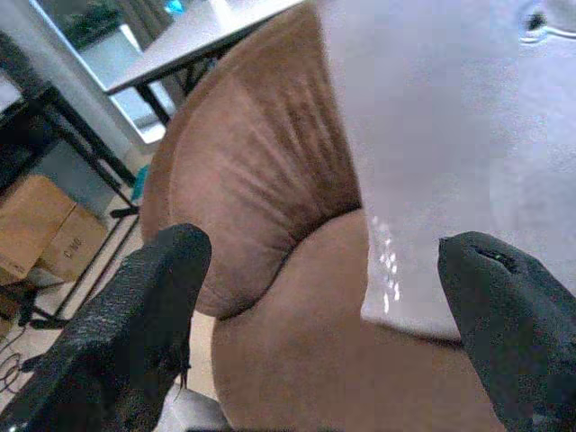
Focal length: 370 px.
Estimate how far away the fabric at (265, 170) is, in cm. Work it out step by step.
True size ≈ 35.9 cm
Edge pixels: (193, 92), (318, 226)
Size in pixels = √((318 - 193)² + (226 - 92)²) = 183 px
Depth = focal length × true size / size in pixels = 370 × 35.9 / 183 = 72.6 cm
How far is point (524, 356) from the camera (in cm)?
6.6
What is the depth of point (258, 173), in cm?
67.6
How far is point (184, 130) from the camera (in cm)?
65.2
